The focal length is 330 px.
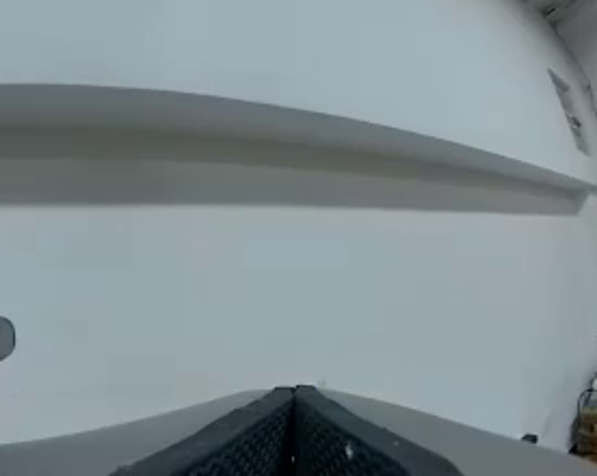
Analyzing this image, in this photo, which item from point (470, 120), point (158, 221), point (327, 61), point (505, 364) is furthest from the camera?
point (505, 364)

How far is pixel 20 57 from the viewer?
0.376 metres

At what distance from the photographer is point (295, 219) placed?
75.6 centimetres

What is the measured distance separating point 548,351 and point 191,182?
5.303ft

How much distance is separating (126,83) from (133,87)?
0.044 ft

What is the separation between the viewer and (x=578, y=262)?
5.309 ft

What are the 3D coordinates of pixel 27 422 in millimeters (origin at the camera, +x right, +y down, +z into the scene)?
(-469, 328, 422)

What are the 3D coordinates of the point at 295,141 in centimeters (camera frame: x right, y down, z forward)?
(-0.7, -23.3, 76.8)

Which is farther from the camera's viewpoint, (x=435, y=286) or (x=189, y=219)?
(x=435, y=286)

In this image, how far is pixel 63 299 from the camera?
0.498m

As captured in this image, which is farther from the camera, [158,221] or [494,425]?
[494,425]

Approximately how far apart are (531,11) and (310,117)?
102.81 inches

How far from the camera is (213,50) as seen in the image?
1.792ft

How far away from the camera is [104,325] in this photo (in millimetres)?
524

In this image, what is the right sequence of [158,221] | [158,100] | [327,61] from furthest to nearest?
[327,61] > [158,221] > [158,100]

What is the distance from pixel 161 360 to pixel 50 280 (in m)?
0.249

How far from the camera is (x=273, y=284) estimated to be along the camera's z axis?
2.288 ft

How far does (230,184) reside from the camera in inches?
27.31

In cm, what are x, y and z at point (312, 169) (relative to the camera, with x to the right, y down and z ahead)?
(3.6, -17.1, 80.8)

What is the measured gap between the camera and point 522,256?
1253 millimetres

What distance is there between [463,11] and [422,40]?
53.7 cm

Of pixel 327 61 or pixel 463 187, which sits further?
pixel 463 187

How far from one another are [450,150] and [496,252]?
489mm
